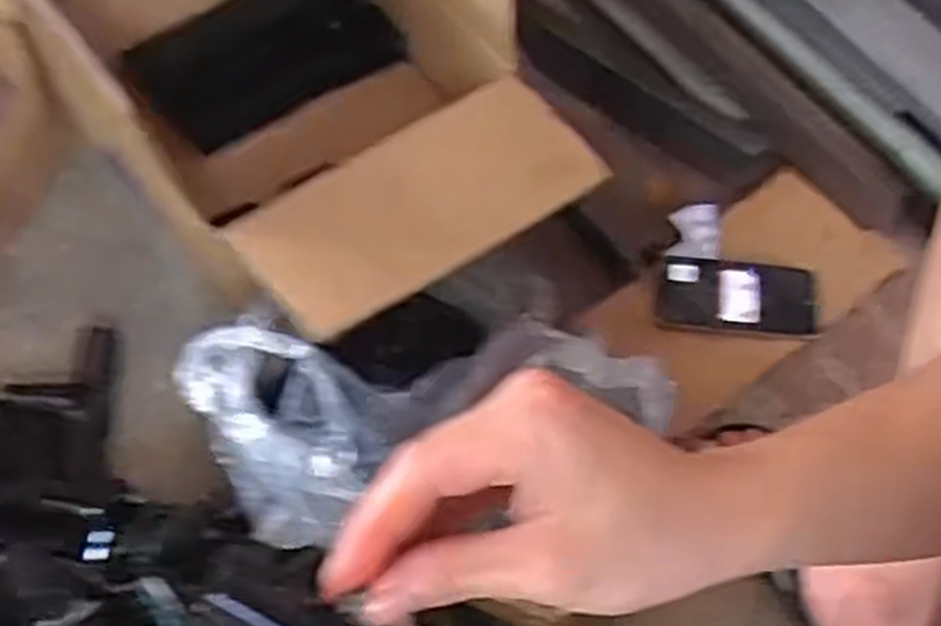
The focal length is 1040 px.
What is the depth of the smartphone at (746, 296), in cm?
91.6
